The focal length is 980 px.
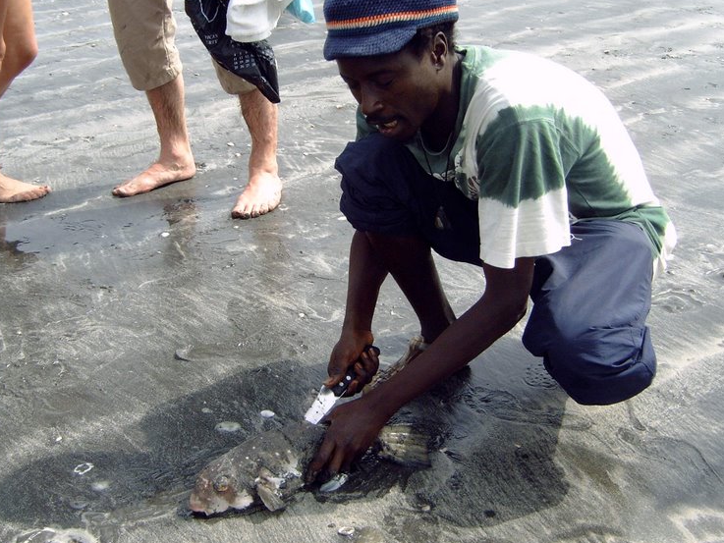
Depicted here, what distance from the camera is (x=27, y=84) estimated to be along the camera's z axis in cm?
526

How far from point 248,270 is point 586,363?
1.44 metres

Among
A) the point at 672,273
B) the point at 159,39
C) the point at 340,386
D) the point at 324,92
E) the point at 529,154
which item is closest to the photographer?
the point at 529,154

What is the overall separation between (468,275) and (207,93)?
2.34 metres

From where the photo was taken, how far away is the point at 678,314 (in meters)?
2.85

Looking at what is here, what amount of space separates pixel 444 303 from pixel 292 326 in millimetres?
513

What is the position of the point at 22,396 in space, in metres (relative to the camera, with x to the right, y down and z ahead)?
(-0.91, 0.34, 2.62)

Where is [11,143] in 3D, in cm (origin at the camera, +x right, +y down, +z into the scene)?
(-163, -59, 451)

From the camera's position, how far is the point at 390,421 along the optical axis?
243 cm

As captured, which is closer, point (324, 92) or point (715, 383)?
point (715, 383)

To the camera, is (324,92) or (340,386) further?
(324,92)

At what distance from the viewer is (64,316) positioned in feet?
9.98

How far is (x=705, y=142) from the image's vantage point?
13.3 feet

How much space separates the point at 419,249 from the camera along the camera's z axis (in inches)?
99.3

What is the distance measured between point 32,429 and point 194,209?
1.46m

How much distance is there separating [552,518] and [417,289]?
729mm

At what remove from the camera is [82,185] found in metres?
4.08

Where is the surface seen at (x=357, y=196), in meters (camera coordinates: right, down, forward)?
(-0.01, -0.19, 2.46)

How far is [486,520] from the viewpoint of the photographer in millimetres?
2104

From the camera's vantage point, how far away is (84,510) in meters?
2.18

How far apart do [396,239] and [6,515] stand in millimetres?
1114

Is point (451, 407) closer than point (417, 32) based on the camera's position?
No

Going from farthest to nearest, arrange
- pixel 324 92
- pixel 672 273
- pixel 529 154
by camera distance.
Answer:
pixel 324 92 > pixel 672 273 > pixel 529 154
